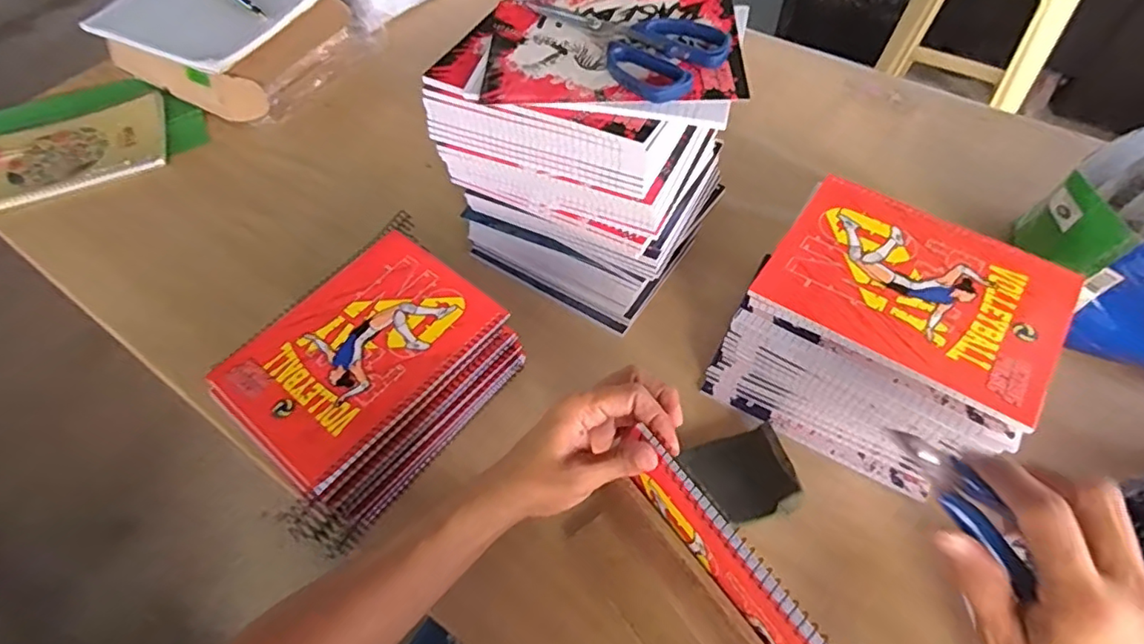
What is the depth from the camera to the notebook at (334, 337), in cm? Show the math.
Edge pixels: (254, 440), (444, 264)
Real size parallel to the image plane ≈ 21.4 cm
Size in pixels = √((444 − 254)² + (440 − 264)²) = 259 px
Focal length ≈ 590 px
Distance = focal length × real size / size in pixels = 590 × 21.4 / 259 = 48.7 cm
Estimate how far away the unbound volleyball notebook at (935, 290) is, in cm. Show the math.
Edge pixels: (786, 232), (1059, 358)
Real size parallel to the image plane ≈ 22.3 cm
Size in pixels = √((1059 − 786)² + (358 − 232)²) = 301 px
Distance = focal length × real size / size in pixels = 590 × 22.3 / 301 = 43.7 cm
